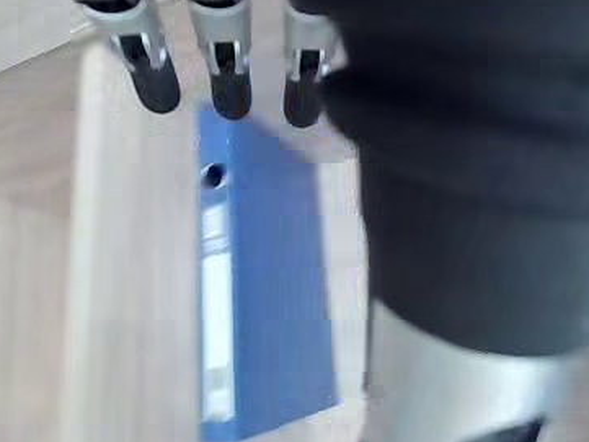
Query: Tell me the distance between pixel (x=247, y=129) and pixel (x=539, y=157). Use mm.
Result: 409
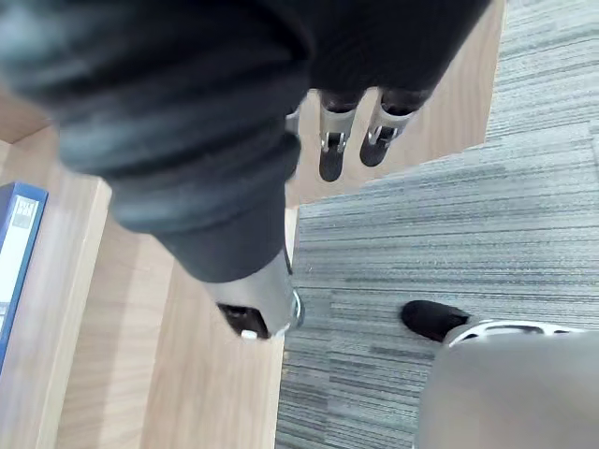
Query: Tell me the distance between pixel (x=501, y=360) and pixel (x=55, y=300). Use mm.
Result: 426
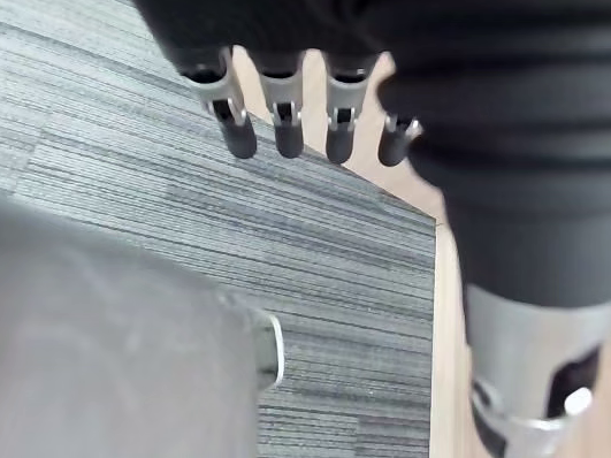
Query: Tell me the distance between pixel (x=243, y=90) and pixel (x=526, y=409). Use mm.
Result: 450
